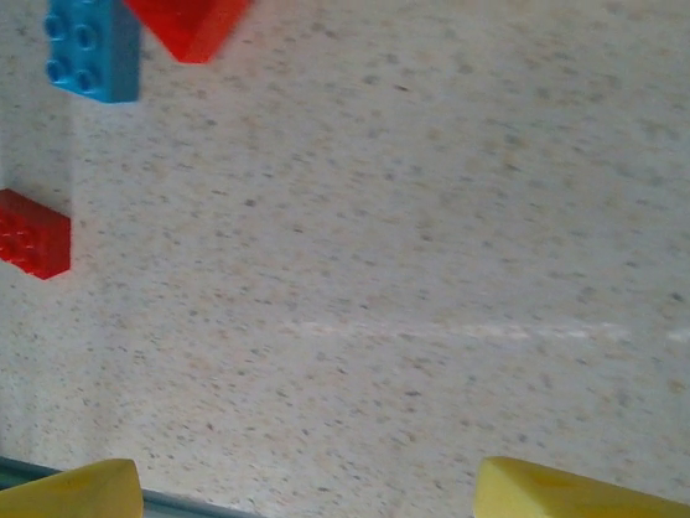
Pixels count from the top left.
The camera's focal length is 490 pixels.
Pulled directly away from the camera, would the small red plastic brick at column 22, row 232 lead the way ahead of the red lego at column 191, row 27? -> yes
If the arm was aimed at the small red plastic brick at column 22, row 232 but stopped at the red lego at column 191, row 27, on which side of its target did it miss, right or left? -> right
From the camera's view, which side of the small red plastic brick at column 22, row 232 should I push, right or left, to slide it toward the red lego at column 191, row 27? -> left
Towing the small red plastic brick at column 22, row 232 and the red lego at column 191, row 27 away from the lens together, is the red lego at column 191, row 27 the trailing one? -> yes
